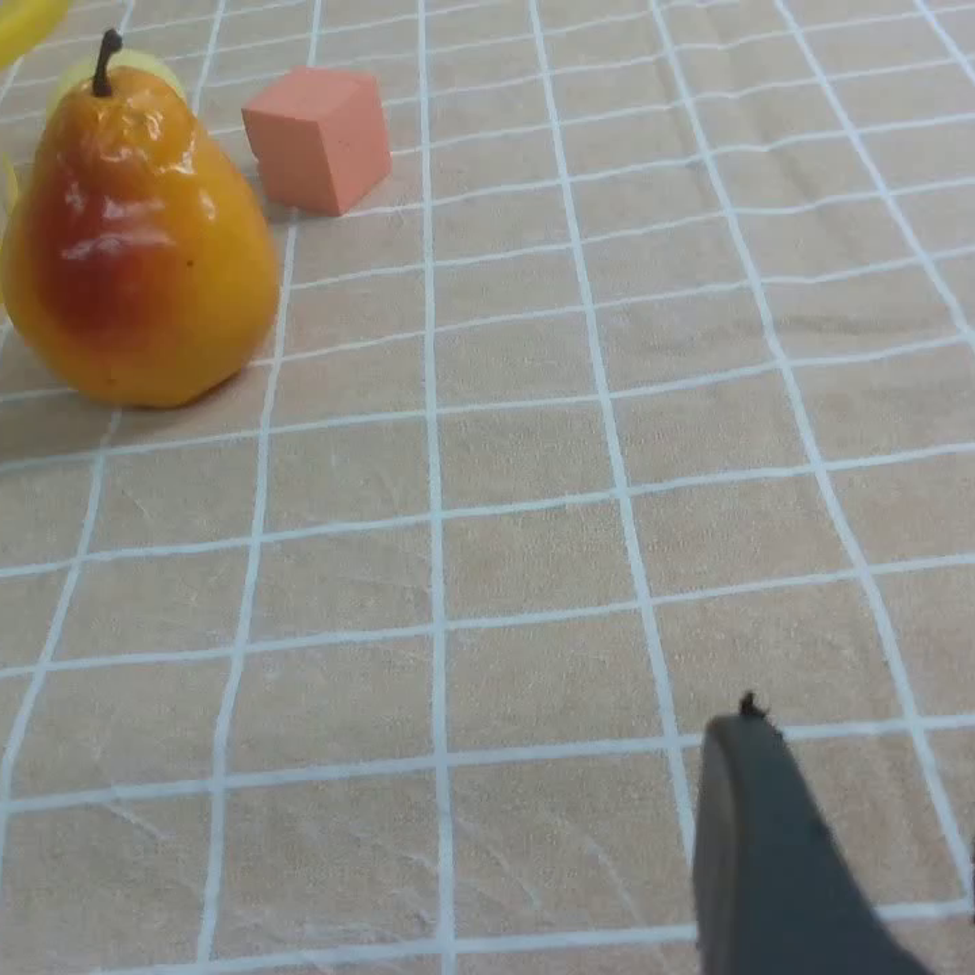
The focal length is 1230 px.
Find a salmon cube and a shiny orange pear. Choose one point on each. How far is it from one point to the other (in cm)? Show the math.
Salmon cube: at (318, 140), depth: about 40.6 cm
Shiny orange pear: at (140, 257), depth: about 31.9 cm
Offset in the image plane: about 7.0 cm
Depth offset = 40.6 - 31.9 = 8.7 cm
Total distance = sqrt(offset in the image plane^2 + depth offset^2) = sqrt(7.0^2 + 8.7^2) = 11.2 cm
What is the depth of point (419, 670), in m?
0.28
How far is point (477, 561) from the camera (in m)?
0.30
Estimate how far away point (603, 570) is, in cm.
28.7
